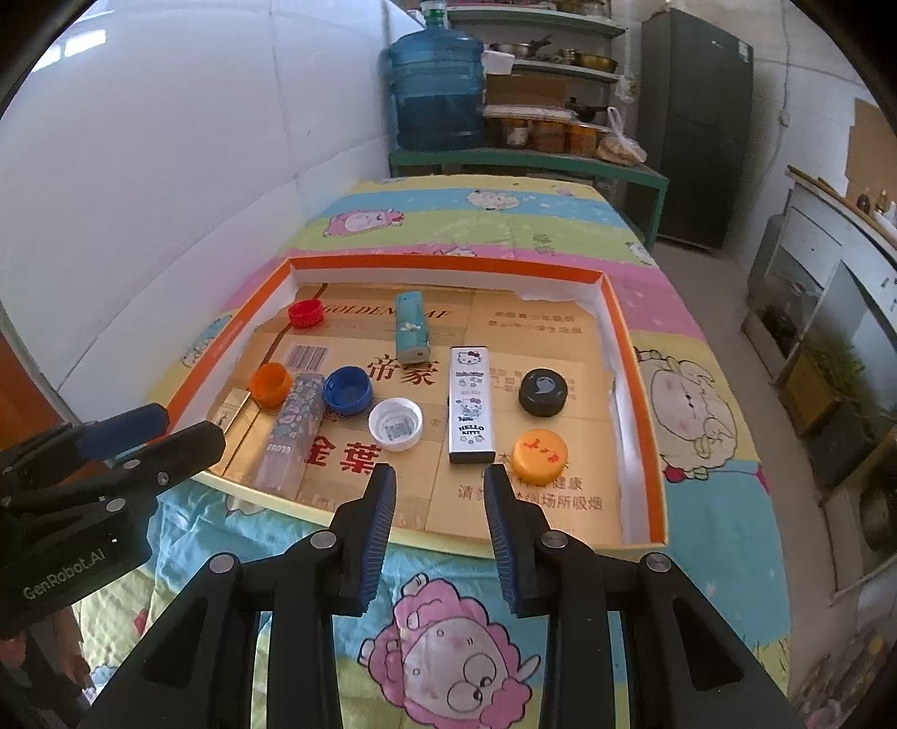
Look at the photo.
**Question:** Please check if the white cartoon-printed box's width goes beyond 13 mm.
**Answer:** Yes.

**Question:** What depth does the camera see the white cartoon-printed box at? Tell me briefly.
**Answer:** Depth: 195 mm.

